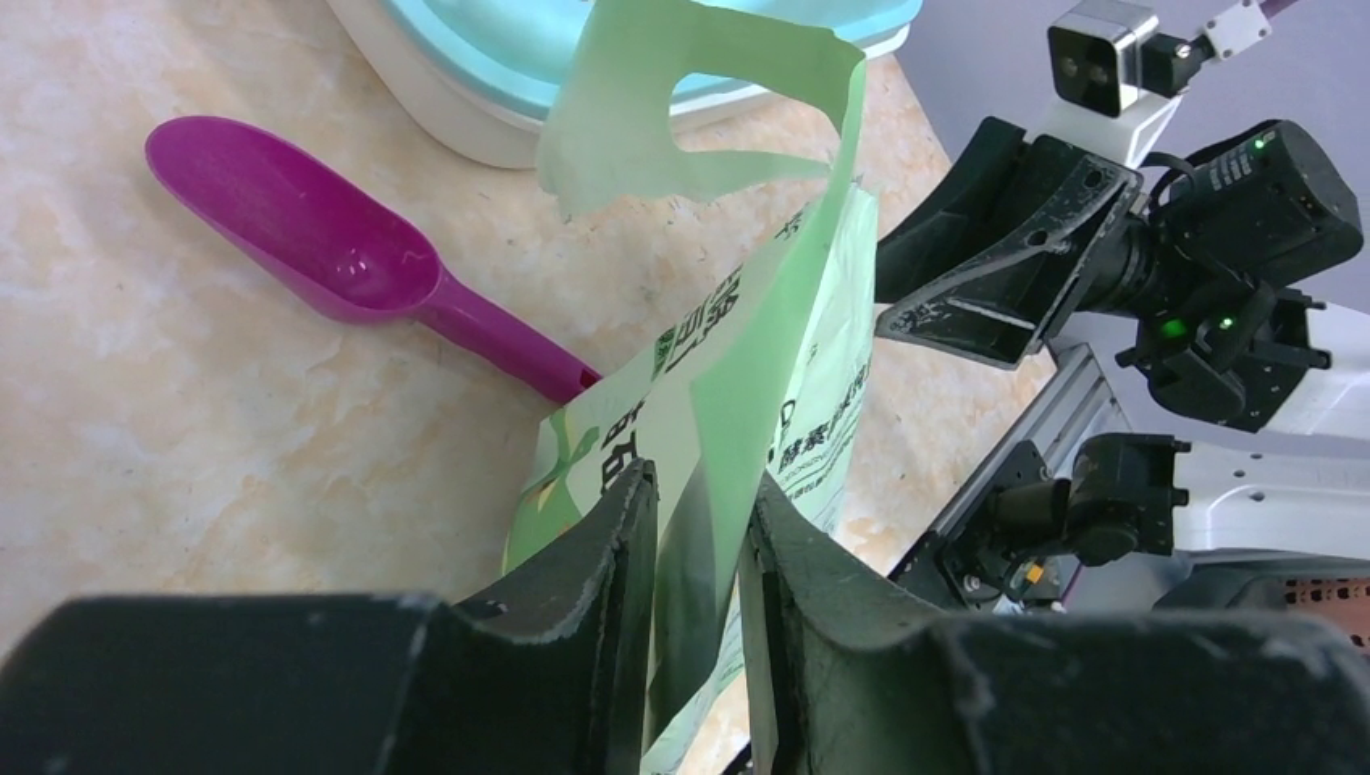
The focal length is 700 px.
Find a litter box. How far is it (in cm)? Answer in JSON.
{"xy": [469, 57], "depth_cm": 30.6}
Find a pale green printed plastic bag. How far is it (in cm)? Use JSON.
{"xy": [768, 347], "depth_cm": 14.7}
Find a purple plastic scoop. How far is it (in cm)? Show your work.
Pixel: (325, 238)
Edge pixels: (332, 317), (400, 218)
Apparent span = √((400 - 332)² + (317 - 218)²) = 120 px
Physical span ≈ 5.9 cm
Depth = focal length × physical span / apparent span = 700 × 5.9 / 120 = 34.4 cm
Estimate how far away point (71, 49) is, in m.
0.310
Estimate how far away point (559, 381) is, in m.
0.380
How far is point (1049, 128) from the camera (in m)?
0.342
